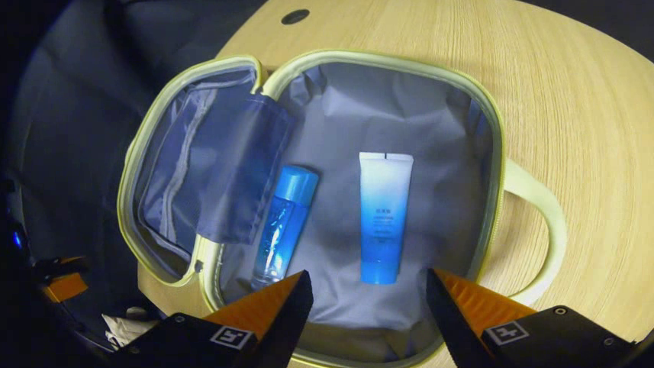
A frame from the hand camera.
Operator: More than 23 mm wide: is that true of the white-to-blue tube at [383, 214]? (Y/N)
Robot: Y
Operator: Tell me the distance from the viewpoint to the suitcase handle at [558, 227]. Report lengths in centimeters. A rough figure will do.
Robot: 12
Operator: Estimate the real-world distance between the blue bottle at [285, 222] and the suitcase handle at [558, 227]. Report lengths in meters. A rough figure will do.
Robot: 0.22
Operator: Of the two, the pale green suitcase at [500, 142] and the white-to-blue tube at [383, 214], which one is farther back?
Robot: white-to-blue tube
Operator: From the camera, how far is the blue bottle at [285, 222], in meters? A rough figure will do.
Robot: 0.21
